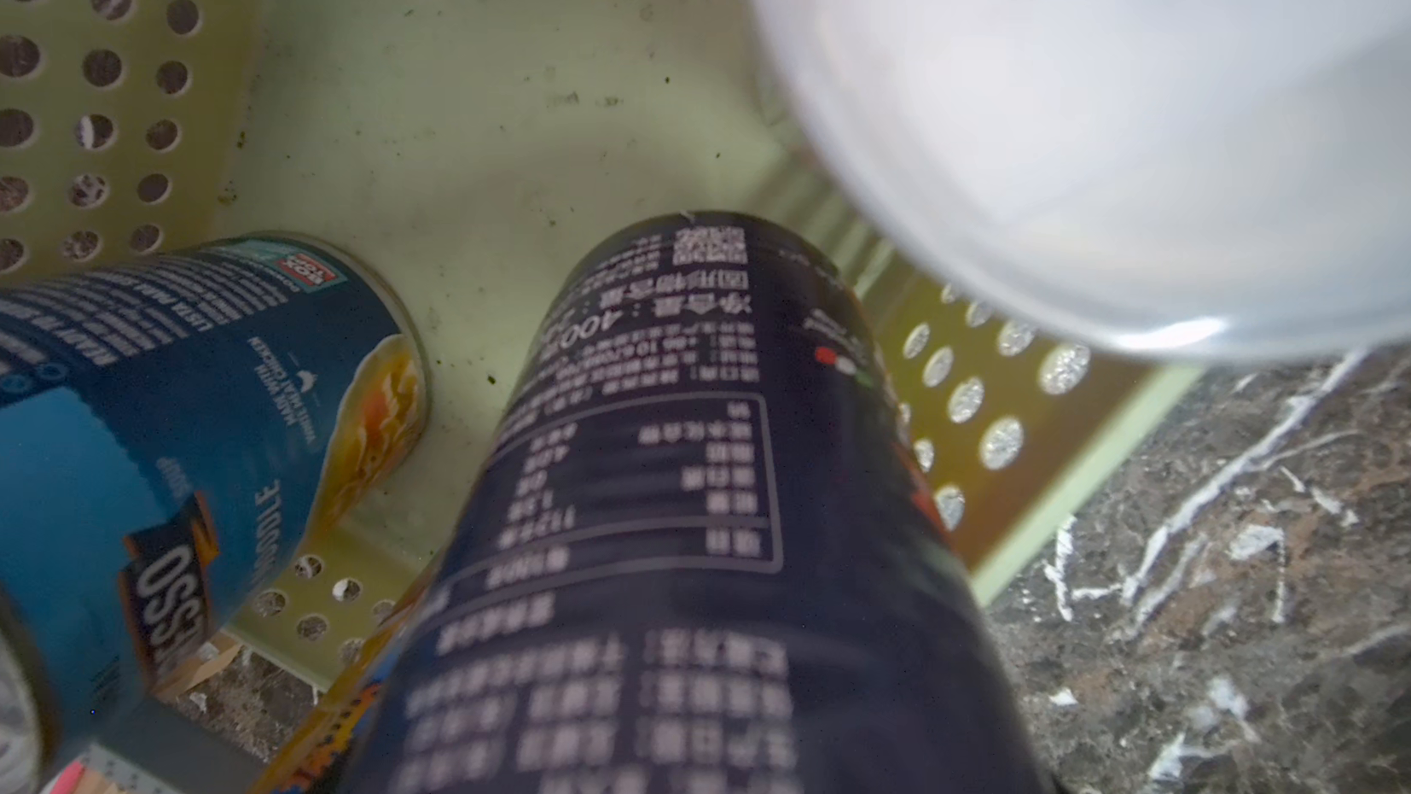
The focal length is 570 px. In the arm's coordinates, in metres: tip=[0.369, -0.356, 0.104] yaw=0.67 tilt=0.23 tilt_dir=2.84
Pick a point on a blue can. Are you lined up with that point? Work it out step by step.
Blue can: pixel (152, 417)
Spot straight below the gripper: (724, 445)
Error right in the image ≈ -0.103 m
Error up in the image ≈ 0.034 m
Image right, in the arm's axes = (cos(yaw), sin(yaw)) = (cos(0.67), sin(0.67)) = (0.784, 0.621)
Image up, in the arm's axes = (-sin(yaw), cos(yaw)) = (-0.621, 0.784)
Move = error right × image right + error up × image up = -0.103 × (0.784, 0.621) + 0.034 × (-0.621, 0.784) = (-0.102, -0.037) m
Target = tip + move = (0.369, -0.356) + (-0.102, -0.037) = (0.267, -0.393) m
Distance to move = √((-0.102)² + (-0.037)²) = 0.109 m
Lined up (within 0.02 m)? 0.109 ≥ 0.02, so no
